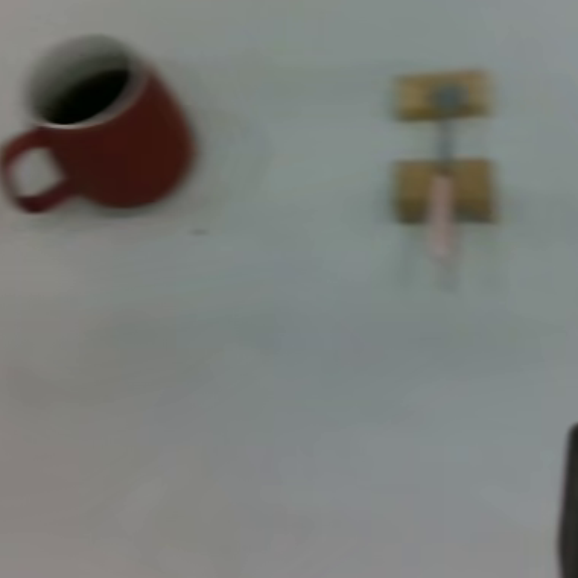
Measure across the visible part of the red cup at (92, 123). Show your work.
Physical size: about 11.2 cm
Edge pixels: (87, 37), (97, 202)
Size in pixels = sqrt((97 - 87)^2 + (202 - 37)^2) = 165 px
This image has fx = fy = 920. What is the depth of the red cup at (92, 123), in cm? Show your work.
Distance from the camera = focal length * physical size / size in pixels = 920 * 11.2 / 165 = 62.4 cm
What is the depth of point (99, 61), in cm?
63.8
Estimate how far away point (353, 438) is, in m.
0.541
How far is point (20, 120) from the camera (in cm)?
70.2
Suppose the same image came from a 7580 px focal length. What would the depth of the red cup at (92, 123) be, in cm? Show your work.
Distance from the camera = focal length * physical size / size in pixels = 7580 * 11.2 / 165 = 514.5 cm
